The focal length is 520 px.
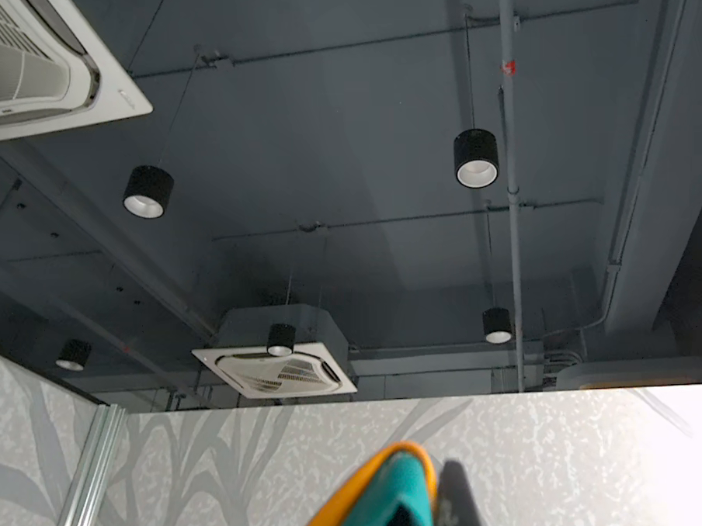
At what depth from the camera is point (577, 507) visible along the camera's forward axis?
640mm

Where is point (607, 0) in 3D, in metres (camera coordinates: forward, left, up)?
(2.242, -1.224, 1.170)

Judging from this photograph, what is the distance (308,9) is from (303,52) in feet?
0.782

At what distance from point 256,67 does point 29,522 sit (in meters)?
2.400

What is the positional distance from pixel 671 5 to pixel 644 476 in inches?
78.06

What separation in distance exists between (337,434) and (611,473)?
0.360 m

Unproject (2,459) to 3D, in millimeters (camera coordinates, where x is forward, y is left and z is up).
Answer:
(716, 410, -213)

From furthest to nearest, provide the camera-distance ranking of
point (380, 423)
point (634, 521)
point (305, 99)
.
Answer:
point (305, 99) → point (380, 423) → point (634, 521)

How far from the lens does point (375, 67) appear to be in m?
2.695

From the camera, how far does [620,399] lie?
0.673 m

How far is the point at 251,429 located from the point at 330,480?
5.48 inches

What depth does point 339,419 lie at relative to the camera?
30.49 inches

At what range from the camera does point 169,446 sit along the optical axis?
0.832 m

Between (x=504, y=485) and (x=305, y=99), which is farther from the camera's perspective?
(x=305, y=99)

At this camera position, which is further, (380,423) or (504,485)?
(380,423)

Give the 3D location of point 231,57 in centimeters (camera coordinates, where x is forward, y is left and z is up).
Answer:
(275.0, 61.7, 102.4)

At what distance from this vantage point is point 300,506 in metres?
0.738

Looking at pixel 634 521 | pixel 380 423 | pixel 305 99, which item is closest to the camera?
pixel 634 521

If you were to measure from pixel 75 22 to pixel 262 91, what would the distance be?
128.9 cm

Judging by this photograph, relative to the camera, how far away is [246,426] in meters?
0.811

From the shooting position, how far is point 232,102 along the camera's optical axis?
2.994m

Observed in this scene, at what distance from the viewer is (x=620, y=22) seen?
7.609ft
